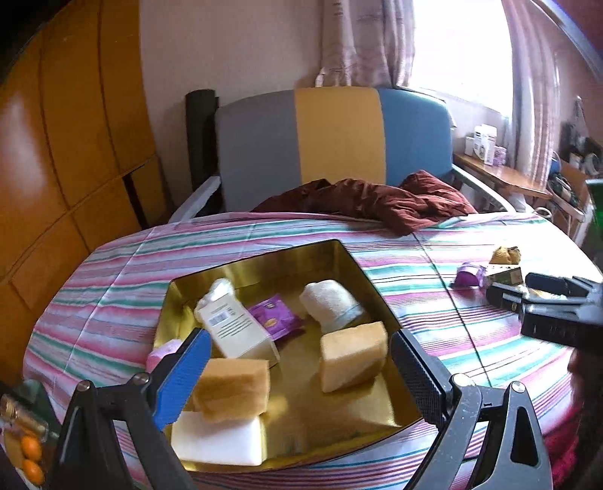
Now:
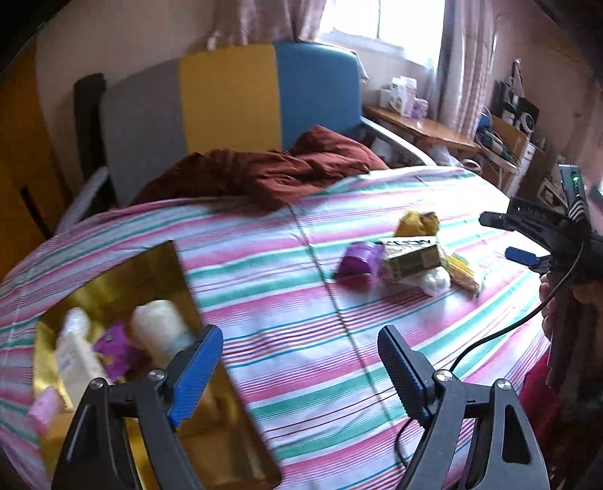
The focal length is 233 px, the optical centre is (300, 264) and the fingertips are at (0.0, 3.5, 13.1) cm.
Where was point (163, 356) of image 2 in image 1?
[332, 323]
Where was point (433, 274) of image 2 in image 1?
[518, 289]
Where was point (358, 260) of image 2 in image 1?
[470, 274]
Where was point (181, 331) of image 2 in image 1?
[353, 303]
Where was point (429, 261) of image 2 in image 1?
[515, 279]
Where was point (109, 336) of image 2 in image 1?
[269, 304]
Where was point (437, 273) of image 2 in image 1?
[520, 289]
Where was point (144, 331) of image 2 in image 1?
[318, 300]
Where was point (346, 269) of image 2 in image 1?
[460, 281]
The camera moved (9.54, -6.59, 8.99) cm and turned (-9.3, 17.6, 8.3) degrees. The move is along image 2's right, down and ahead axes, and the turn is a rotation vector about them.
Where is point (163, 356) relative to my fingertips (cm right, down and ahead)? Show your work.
Same point in image 1: (332, 323)
Lens distortion: too large to triangulate
Depth: about 17.8 cm
Right of the camera: about -12.8 cm
Down from the camera: about 8.7 cm
From the fingertips = (right, down, depth) - fingertips = (-12.8, 8.7, 17.8) - (0.0, 3.5, 13.1) = (-12.8, 5.2, 4.7) cm
If I closed now, would that point be between the fingertips? no
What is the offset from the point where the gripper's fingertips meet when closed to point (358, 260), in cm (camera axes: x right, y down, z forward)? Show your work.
Same point in image 1: (470, 274)
Lens distortion: too large to triangulate
Depth: about 27.3 cm
Right of the camera: about 7.0 cm
Down from the camera: about -0.5 cm
From the fingertips = (right, down, depth) - fingertips = (7.0, -0.5, 27.3) - (0.0, 3.5, 13.1) = (7.0, -4.0, 14.2) cm
If I closed now, would that point be between the fingertips? no
